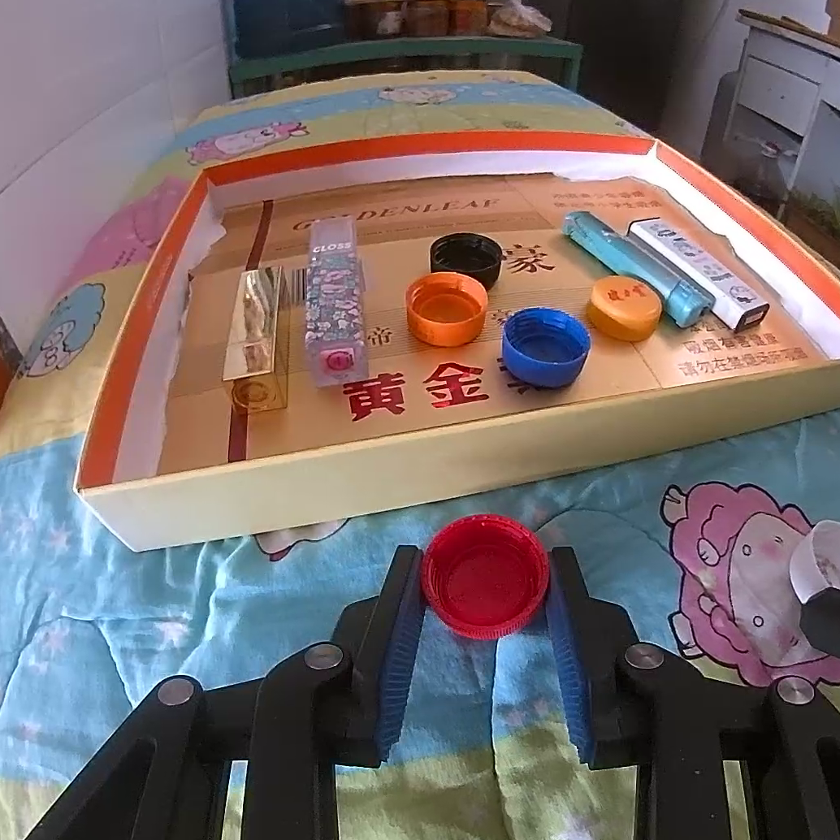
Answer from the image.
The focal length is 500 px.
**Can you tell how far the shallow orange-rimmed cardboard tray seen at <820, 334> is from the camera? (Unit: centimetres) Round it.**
21 cm

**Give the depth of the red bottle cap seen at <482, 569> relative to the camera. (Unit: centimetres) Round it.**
12 cm

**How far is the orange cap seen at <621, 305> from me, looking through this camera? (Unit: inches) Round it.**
7 in

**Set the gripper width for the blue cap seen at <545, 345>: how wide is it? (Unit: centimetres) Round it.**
3 cm

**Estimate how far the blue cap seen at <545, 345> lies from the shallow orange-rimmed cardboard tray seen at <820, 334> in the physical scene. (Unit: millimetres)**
149 mm

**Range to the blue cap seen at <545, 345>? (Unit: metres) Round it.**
0.18 m

